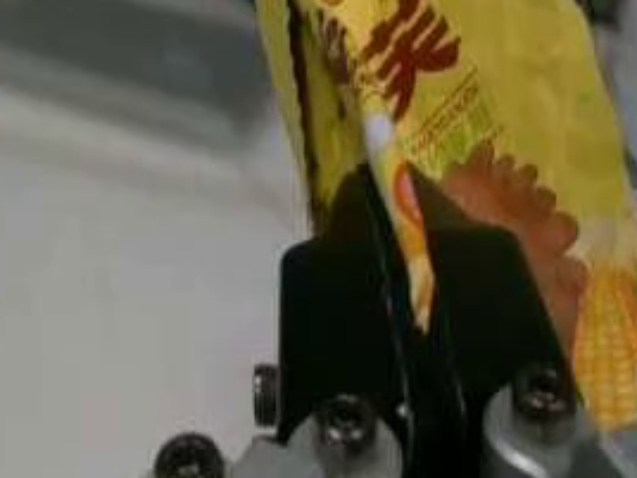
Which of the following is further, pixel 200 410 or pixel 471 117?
pixel 200 410

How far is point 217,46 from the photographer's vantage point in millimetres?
612

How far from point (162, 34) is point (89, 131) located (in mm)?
109

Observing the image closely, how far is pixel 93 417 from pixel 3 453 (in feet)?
0.131

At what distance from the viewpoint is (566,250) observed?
0.439 feet

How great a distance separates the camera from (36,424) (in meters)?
0.346

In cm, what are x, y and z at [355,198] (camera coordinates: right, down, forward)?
(0.6, -0.5, 12.5)

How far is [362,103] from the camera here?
0.425 feet

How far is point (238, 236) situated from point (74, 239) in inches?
3.79

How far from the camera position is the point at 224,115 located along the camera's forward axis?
1.864ft

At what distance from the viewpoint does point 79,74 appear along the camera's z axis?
58.3 cm

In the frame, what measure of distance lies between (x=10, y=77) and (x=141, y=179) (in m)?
0.160

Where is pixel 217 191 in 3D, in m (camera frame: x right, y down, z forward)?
(-0.066, -0.024, 0.499)

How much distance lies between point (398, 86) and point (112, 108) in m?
0.463

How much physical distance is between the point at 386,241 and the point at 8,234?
0.376 metres

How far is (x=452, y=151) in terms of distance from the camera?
0.440ft

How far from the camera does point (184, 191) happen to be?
49.5cm

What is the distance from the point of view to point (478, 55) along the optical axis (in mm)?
136

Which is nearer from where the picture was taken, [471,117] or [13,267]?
[471,117]

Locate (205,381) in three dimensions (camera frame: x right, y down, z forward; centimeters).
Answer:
(-5.5, 5.2, 37.6)
